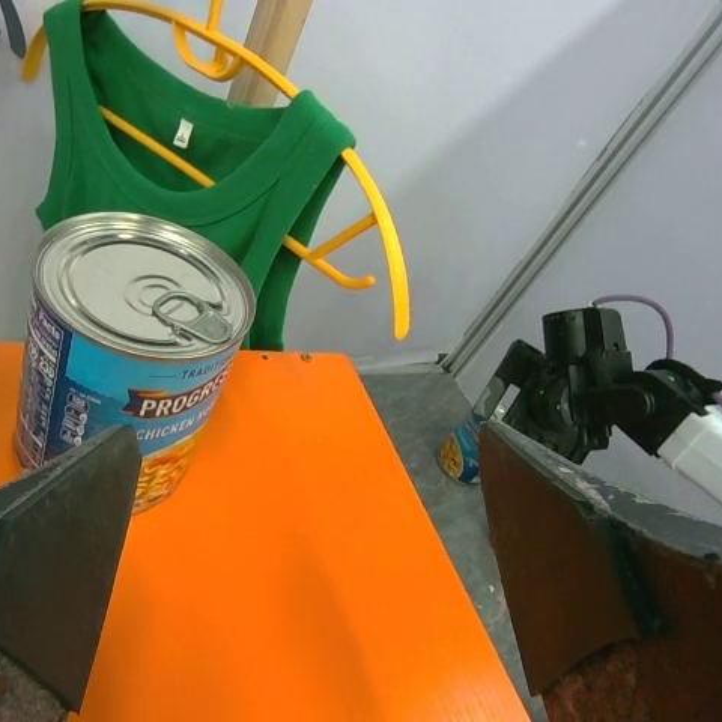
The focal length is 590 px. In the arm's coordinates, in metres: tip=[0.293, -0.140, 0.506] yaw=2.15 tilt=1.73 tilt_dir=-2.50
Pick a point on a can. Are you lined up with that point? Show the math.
Can: at (143, 309)
Where the gripper would land if lowered vertically: (169, 661)
Offset right in the picture ≈ -0.050 m
Offset up in the picture ≈ 0.079 m
Picture right, in the arm's axes = (cos(yaw), sin(yaw)) = (cos(2.15), sin(2.15)) = (-0.547, 0.837)
Picture up, in the arm's axes = (-sin(yaw), cos(yaw)) = (-0.837, -0.547)
Move = offset right × picture right + offset up × picture up = -0.050 × (-0.547, 0.837) + 0.079 × (-0.837, -0.547) = (-0.039, -0.085) m
New position = tip + move = (0.293, -0.140) + (-0.039, -0.085) = (0.254, -0.225) m
Distance to move = √((-0.039)² + (-0.085)²) = 0.094 m
Lined up (within 0.02 m)? 0.094 ≥ 0.02, so no
